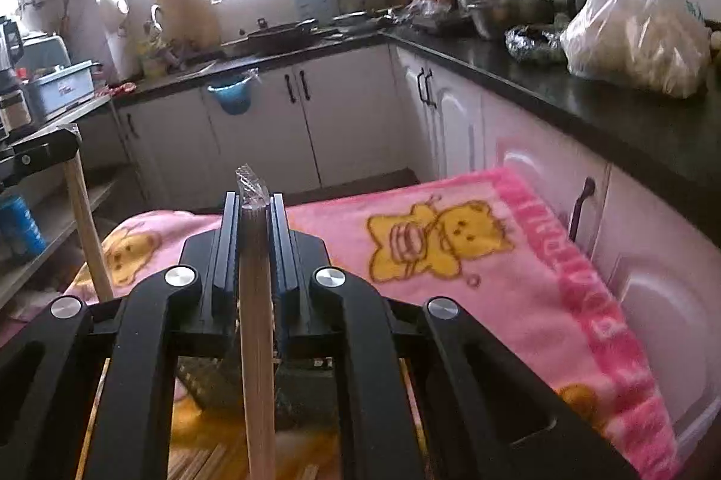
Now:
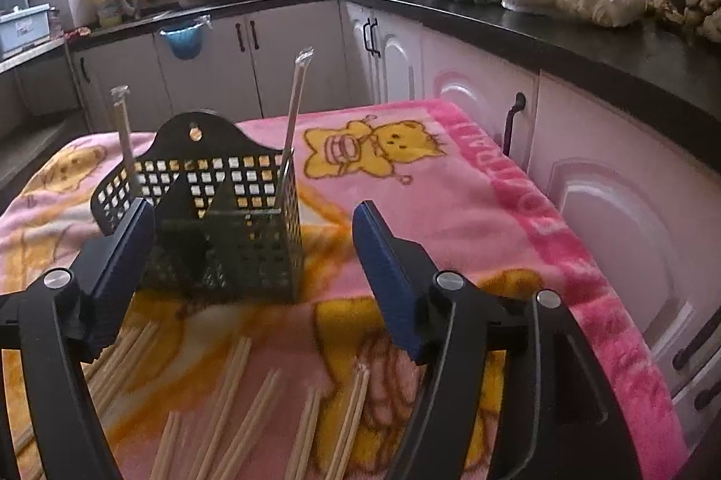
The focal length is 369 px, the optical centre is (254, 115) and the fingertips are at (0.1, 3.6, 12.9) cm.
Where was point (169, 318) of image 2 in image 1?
[236, 443]
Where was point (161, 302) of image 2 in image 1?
[227, 426]
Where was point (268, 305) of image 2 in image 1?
[336, 434]
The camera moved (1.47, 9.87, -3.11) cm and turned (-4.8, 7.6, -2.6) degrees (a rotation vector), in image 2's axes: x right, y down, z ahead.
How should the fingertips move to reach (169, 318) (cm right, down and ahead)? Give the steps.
Same point in image 1: (236, 443)
Lens distortion: too large to triangulate
Estimated depth ≈ 29.2 cm
Right of the camera ≈ -7.7 cm
Down from the camera ≈ 18.5 cm
Offset = (right, down, depth) - fingertips = (-7.7, 18.5, 29.2) - (0.1, 3.6, 12.9) = (-7.8, 14.9, 16.3) cm
Between the fingers? no
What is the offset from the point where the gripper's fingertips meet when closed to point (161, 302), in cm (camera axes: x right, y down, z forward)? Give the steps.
Same point in image 1: (227, 426)
Lens distortion: too large to triangulate
Estimated depth ≈ 31.0 cm
Right of the camera ≈ -8.9 cm
Down from the camera ≈ 17.8 cm
Offset = (right, down, depth) - fingertips = (-8.9, 17.8, 31.0) - (0.1, 3.6, 12.9) = (-9.0, 14.2, 18.1) cm
Between the fingers? no
